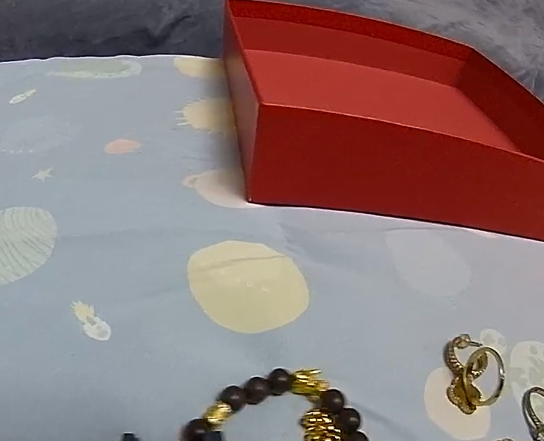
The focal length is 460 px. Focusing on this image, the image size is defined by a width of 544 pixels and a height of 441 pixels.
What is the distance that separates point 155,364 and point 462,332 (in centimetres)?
12.1

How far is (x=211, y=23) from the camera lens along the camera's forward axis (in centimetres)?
72.3

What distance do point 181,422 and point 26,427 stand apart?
4.7cm

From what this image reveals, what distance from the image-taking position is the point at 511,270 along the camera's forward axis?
21.2cm

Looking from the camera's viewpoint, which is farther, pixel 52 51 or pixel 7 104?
pixel 52 51

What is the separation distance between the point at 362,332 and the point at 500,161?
116 millimetres

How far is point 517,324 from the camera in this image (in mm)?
183

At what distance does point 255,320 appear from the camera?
0.156m

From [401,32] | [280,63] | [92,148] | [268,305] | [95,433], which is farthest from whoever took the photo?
[401,32]

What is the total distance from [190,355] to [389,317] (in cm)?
7.8

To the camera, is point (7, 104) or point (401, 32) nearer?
point (7, 104)

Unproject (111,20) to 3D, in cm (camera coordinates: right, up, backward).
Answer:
(-25.1, 36.2, -70.8)

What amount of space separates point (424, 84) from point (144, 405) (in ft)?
1.269

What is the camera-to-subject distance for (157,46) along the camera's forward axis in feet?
2.412

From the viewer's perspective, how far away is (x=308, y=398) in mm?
136

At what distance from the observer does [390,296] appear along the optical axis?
0.585 ft

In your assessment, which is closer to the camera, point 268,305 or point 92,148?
point 268,305

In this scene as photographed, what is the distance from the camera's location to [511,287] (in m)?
0.201

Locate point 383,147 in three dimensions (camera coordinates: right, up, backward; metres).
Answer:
(0.049, 0.034, -0.196)

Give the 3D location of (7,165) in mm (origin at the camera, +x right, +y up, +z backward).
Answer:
(-135, 36, -212)

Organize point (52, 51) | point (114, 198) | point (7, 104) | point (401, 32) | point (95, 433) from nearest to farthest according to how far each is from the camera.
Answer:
point (95, 433) < point (114, 198) < point (7, 104) < point (401, 32) < point (52, 51)

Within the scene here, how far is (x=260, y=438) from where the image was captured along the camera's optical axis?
4.79 inches

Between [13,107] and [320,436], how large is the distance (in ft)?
0.895
